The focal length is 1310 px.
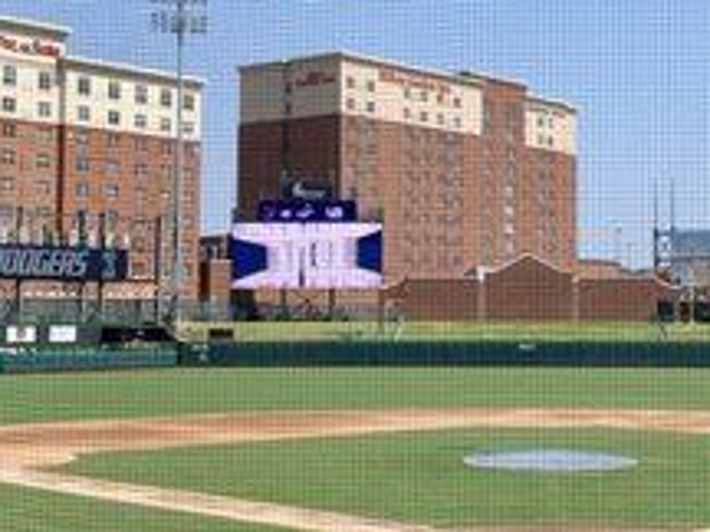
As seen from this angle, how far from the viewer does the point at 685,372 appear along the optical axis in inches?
2724

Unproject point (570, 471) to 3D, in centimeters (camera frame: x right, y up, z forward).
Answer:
(519, -496, 3108)

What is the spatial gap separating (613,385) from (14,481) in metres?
35.8

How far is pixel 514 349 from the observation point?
236 feet

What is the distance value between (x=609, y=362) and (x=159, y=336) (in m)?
25.6

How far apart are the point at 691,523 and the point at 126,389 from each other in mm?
39397

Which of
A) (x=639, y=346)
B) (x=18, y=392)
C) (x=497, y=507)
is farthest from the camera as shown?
(x=639, y=346)

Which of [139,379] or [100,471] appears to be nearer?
[100,471]

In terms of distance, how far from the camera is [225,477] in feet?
101

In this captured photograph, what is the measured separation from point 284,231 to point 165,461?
43358mm

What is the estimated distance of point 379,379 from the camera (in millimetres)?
64846

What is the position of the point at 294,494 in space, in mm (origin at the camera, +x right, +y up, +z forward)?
(-1268, -4865, 27886)

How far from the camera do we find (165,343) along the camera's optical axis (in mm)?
74741

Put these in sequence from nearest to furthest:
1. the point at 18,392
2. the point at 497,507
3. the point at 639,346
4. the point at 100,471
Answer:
1. the point at 497,507
2. the point at 100,471
3. the point at 18,392
4. the point at 639,346

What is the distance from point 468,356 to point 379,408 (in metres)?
24.6

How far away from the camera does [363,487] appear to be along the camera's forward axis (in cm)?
2861

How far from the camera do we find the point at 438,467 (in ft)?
105

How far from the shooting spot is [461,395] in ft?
181

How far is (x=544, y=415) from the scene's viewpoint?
1798 inches

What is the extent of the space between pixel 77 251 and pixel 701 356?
1424 inches

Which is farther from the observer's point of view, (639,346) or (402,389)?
(639,346)

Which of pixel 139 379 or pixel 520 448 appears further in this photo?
pixel 139 379

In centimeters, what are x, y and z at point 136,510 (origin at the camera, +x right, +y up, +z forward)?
(-424, -481, 2598)
